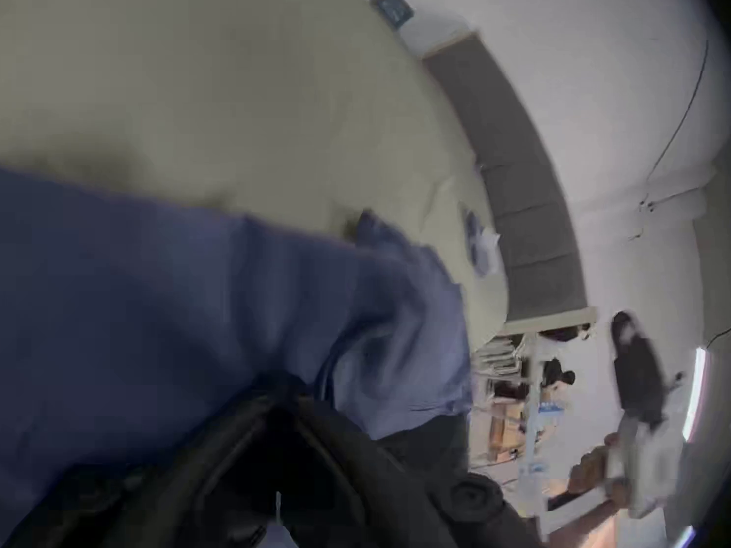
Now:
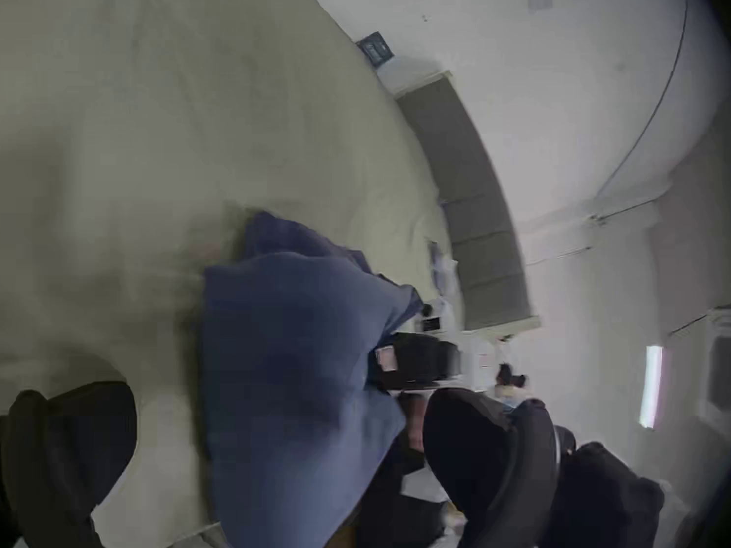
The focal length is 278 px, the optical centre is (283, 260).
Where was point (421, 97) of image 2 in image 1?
[450, 55]
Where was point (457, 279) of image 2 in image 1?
[500, 257]
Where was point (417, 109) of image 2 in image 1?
[446, 69]
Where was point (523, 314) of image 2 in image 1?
[577, 303]
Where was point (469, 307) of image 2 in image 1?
[514, 291]
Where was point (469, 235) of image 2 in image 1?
[514, 207]
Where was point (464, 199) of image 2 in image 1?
[506, 166]
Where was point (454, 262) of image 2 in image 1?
[496, 237]
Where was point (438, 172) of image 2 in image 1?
[474, 136]
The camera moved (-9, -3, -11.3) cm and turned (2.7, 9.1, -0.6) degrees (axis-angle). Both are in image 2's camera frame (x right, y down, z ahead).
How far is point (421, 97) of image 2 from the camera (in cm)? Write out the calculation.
Same point in image 1: (450, 55)
Lens distortion: too large to triangulate
Estimated depth ≈ 105.2 cm
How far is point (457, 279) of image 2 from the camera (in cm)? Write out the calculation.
Same point in image 1: (500, 257)
Lens distortion: too large to triangulate
Estimated depth ≈ 89.0 cm
